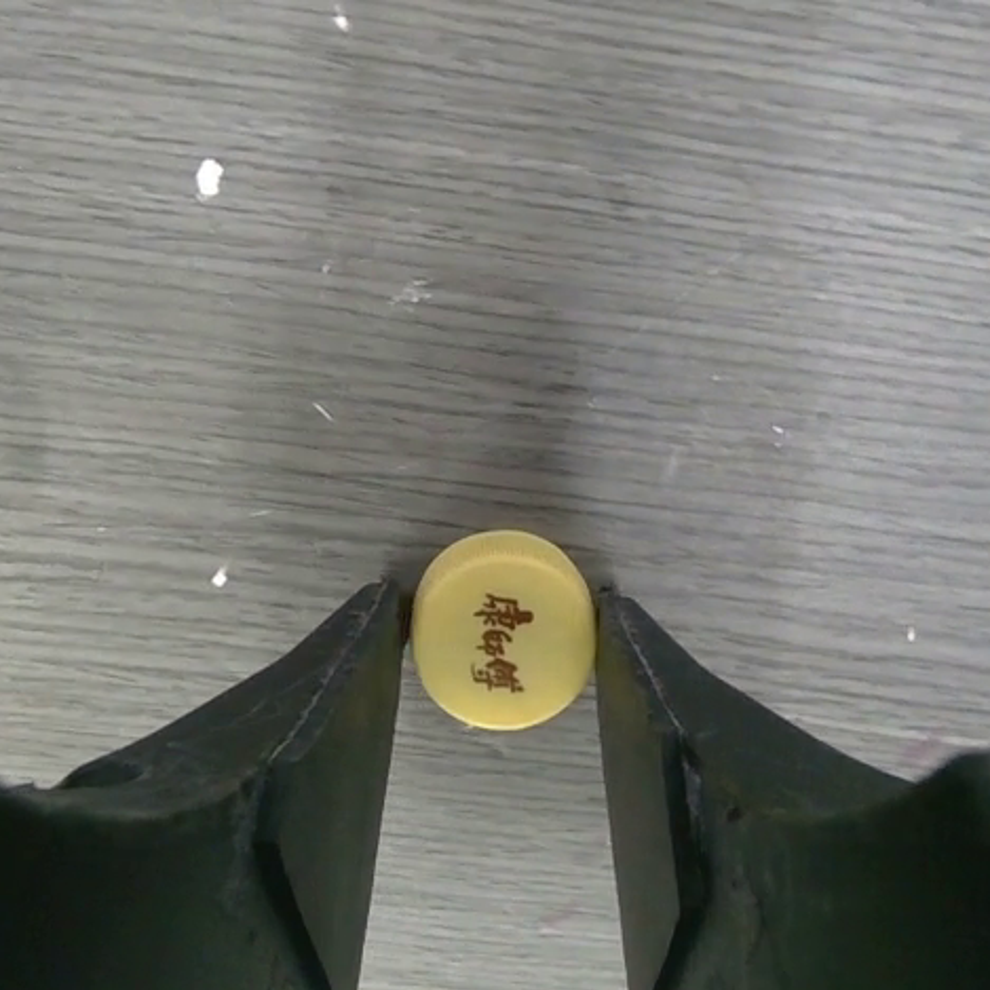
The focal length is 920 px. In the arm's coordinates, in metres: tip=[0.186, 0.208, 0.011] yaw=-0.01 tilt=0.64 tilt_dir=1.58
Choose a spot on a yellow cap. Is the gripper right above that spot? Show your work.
Yellow cap: pixel (503, 602)
Spot straight below the gripper: (492, 612)
Error right in the picture: about 0.002 m
Error up in the picture: about 0.005 m
Picture right, in the arm's axes = (cos(yaw), sin(yaw)) = (cos(-0.01), sin(-0.01)) = (1.000, -0.010)
Picture up, in the arm's axes = (-sin(yaw), cos(yaw)) = (0.010, 1.000)
Move = error right * picture right + error up * picture up = 0.002 * (1.000, -0.010) + 0.005 * (0.010, 1.000) = (0.002, 0.005) m
New position = tip + move = (0.186, 0.208) + (0.002, 0.005) = (0.188, 0.213) m
Distance to move = sqrt(0.002^2 + 0.005^2) = 0.005 m
Lined up (within 0.02 m)? 0.005 < 0.02, so yes
